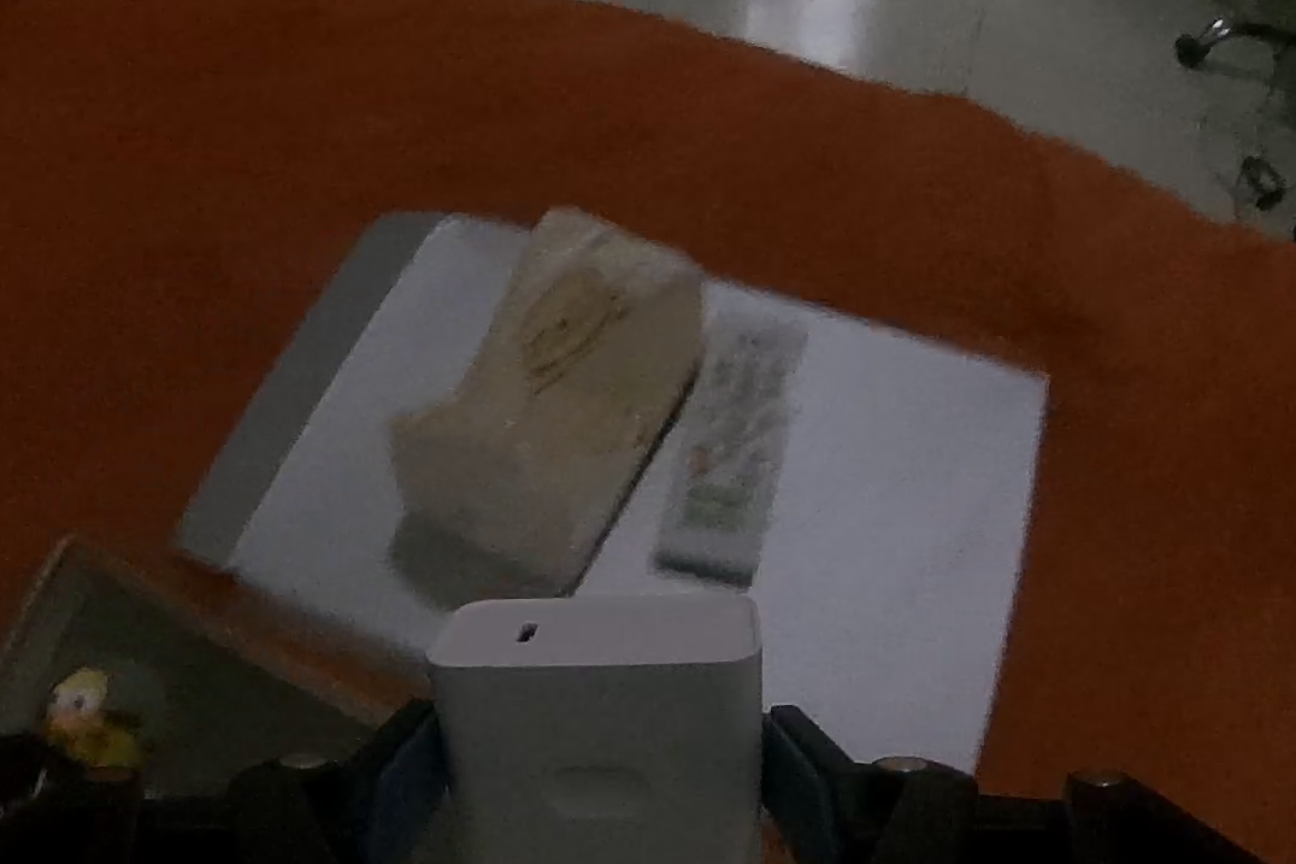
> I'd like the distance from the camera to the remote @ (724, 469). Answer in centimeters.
The depth is 40.7 centimeters.
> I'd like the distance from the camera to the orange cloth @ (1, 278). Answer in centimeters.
The depth is 49.9 centimeters.
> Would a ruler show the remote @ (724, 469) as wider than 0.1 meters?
no
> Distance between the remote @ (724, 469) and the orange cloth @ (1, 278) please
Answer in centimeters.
They're about 50.5 centimeters apart.
